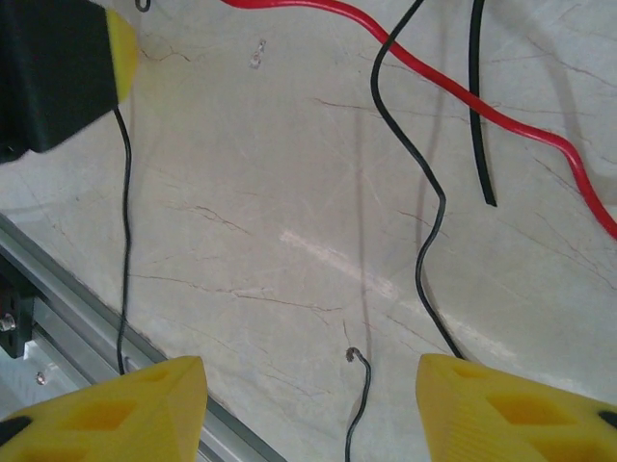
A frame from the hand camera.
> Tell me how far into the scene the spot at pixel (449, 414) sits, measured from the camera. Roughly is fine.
7 cm
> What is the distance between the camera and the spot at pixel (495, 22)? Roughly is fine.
11 cm
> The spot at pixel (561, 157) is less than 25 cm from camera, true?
yes
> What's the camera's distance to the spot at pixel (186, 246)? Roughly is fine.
19 cm
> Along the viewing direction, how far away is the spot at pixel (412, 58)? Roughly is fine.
12 cm
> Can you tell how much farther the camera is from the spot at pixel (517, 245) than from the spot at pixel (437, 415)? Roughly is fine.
3 cm
